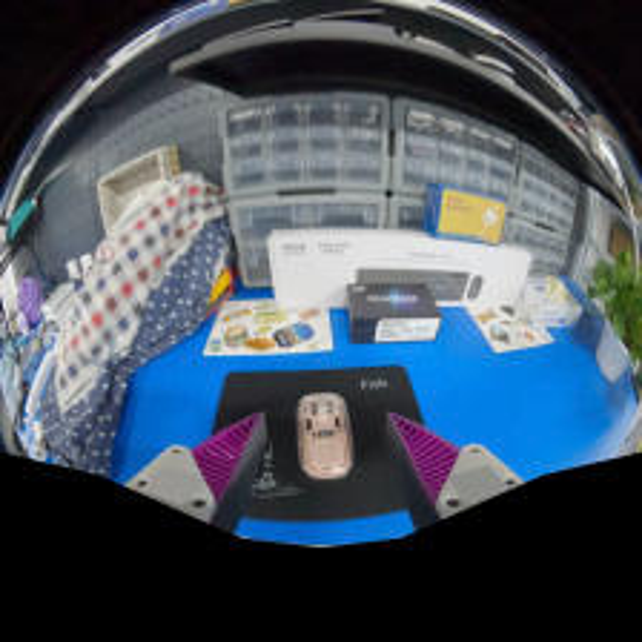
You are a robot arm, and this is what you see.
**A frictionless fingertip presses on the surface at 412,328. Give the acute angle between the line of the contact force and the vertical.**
89°.

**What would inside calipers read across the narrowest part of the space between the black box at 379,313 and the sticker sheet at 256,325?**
2.7 cm.

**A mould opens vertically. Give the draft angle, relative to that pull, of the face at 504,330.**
90°.

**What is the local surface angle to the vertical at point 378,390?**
89°.

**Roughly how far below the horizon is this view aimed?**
39°.

